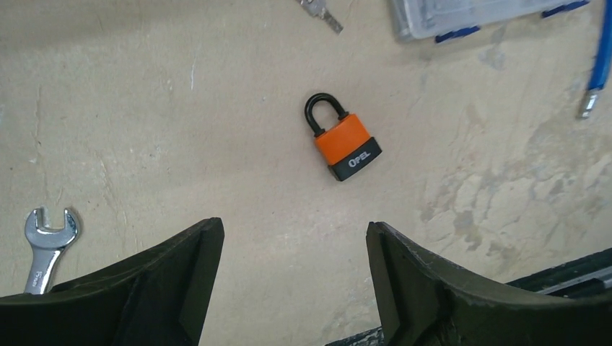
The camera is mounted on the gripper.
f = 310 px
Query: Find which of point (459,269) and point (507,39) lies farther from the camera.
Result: Point (507,39)
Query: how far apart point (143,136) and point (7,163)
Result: 9.1 cm
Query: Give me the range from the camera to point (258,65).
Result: 25.2 cm
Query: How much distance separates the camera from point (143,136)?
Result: 23.8 cm
